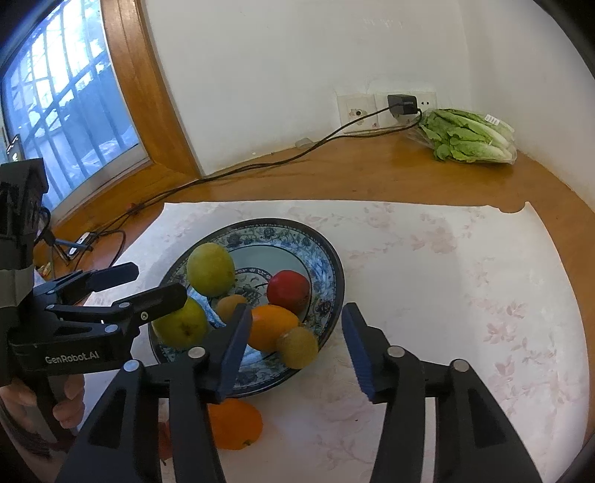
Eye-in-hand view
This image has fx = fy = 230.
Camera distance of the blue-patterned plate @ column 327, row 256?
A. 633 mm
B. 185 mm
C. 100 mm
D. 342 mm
B

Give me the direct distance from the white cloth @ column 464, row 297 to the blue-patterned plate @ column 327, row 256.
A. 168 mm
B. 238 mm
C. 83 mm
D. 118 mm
D

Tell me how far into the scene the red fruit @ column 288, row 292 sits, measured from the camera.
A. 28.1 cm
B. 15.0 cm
B

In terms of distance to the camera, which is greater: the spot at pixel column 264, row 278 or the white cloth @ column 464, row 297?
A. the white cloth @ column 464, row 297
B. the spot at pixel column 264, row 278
B

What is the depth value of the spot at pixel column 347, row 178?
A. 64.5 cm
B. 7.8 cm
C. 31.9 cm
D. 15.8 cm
C

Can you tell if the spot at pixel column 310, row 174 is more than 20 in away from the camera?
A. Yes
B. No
B

